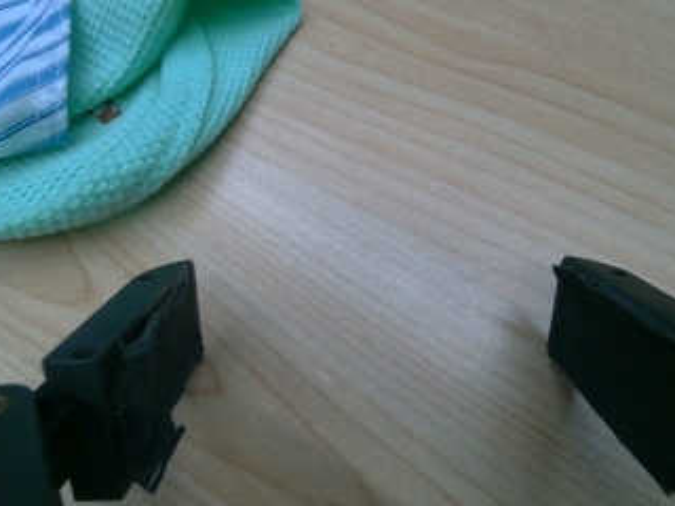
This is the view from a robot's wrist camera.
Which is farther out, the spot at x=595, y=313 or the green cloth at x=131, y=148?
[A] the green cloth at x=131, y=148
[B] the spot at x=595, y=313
[A] the green cloth at x=131, y=148
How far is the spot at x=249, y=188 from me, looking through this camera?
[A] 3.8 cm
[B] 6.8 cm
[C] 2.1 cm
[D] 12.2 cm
[D] 12.2 cm
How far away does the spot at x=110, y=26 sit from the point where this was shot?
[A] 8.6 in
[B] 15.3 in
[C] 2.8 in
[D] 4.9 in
[D] 4.9 in
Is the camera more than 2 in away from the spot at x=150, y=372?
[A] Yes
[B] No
[A] Yes
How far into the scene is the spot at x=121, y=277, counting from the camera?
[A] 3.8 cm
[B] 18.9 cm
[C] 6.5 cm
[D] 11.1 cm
[D] 11.1 cm
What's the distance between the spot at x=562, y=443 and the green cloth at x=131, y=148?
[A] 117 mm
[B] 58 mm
[A] 117 mm
